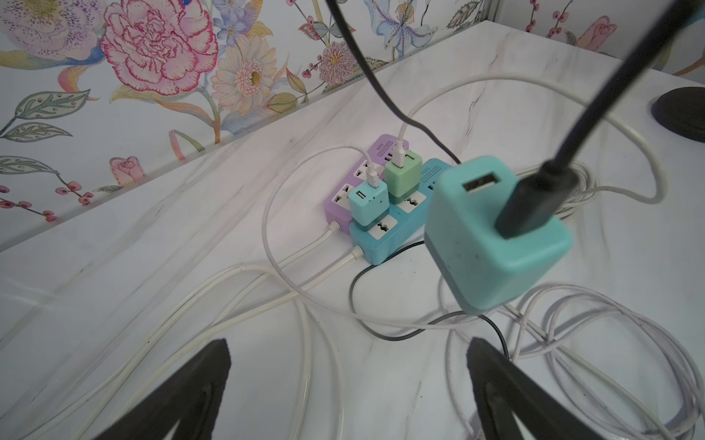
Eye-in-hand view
<question>How far forward must the end effector still travel before its fingertips draw level with the purple power strip @ (339, 197)? Tell me briefly.</question>
<answer>23.5 centimeters ahead.</answer>
<question>How far is the teal charger block @ (492, 234) from the tool's pointing line, up or down, in the wrist camera image? Tell me briefly.</question>
<answer>Should be 4.0 centimeters up.</answer>
<question>What forward advance puts the fingertips level with the teal power strip @ (381, 243)? Answer in a sentence.</question>
<answer>It's 16.5 centimeters.</answer>
<question>fingertips to the green charger @ (402, 178), forward component along the gripper's pointing direction only? Tell me briefly.</question>
<answer>Close to 19.7 centimeters.</answer>
<question>Could you tell me how far to the left or right the teal charger block @ (492, 234) is from the fingers? Tell me briefly.</question>
<answer>Looks like 5.4 centimeters right.</answer>
<question>Along the approach axis only, how far from the fingertips to the teal charger block @ (492, 234)? Tell me briefly.</question>
<answer>About 1.7 centimeters, forward only.</answer>
<question>The green charger @ (402, 178), left or right of the fingertips, and how much? Tell me briefly.</question>
<answer>From here, 5.9 centimeters right.</answer>
<question>In 3D, how far are the fingertips from the small teal charger @ (368, 205)? Tell me briefly.</question>
<answer>About 17.2 centimeters from the small teal charger @ (368, 205).</answer>
